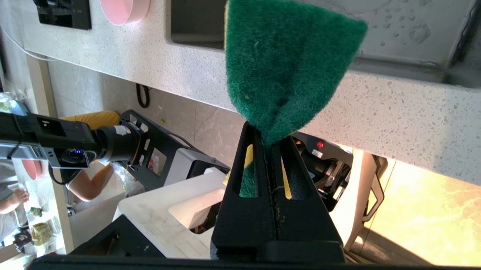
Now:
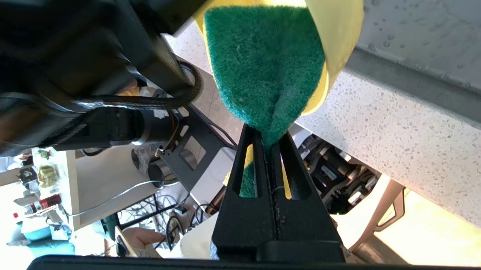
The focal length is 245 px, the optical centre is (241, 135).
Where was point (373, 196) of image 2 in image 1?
[351, 187]
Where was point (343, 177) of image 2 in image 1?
[322, 174]
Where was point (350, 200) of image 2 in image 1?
[335, 196]
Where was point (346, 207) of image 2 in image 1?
[329, 203]
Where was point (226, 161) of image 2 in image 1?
[186, 162]
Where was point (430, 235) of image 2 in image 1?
[420, 216]
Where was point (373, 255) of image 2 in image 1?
[376, 251]
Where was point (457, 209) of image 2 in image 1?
[348, 140]
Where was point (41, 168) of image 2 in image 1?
[35, 226]
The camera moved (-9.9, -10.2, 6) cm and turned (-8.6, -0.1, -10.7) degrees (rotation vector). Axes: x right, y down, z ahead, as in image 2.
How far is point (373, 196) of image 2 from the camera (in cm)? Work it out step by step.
In image 1: (351, 187)
Lens distortion: small
With the camera's turn undone = (351, 187) rotated by (8.6, 0.1, 10.7) degrees = (341, 169)
Shift in x = 341 - 373 = -32 px
Pixels from centre = 341 - 241 = 100 px
Depth = (focal length * move right - pixels from centre * move ahead) / shift = (245 * (-9.9) - 100 * 6) / (-32) = (-2425.5 - 600) / (-32) = -3025.5 / (-32) = 94.5 cm
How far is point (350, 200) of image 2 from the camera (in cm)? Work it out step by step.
In image 1: (335, 196)
Lens distortion: small
With the camera's turn undone = (335, 196) rotated by (8.6, 0.1, 10.7) degrees = (323, 174)
Shift in x = 323 - 350 = -27 px
Pixels from centre = 323 - 241 = 82 px
Depth = (focal length * move right - pixels from centre * move ahead) / shift = (245 * (-9.9) - 82 * 6) / (-27) = (-2425.5 - 492) / (-27) = -2917.5 / (-27) = 108.1 cm
